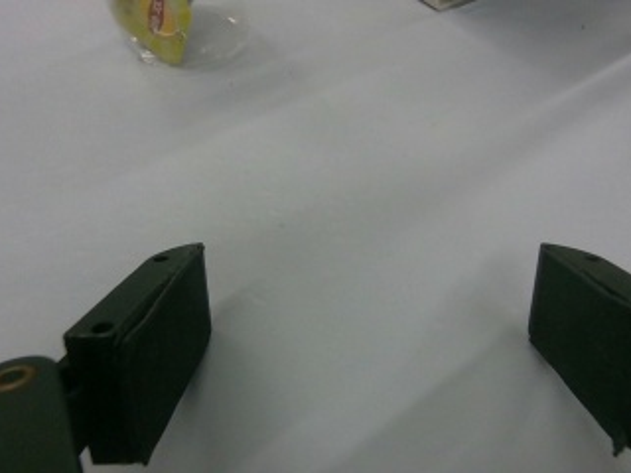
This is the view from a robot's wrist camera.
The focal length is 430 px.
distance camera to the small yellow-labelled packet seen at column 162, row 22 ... 15.2 cm
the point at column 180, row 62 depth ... 16.7 cm
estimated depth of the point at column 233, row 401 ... 9.7 cm
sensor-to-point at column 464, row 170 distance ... 13.8 cm
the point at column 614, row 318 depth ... 6.7 cm
